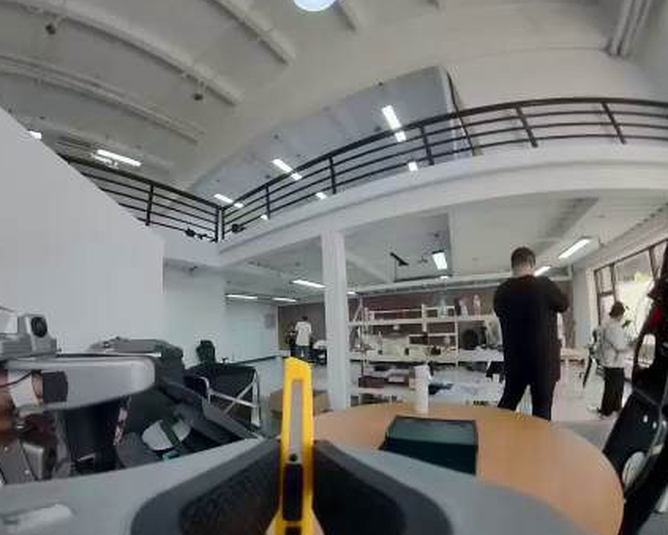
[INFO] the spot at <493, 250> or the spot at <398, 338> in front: the spot at <398, 338>
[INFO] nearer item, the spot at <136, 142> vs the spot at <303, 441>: the spot at <303, 441>
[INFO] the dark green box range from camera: 0.47 m
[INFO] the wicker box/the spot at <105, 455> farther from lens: not in frame
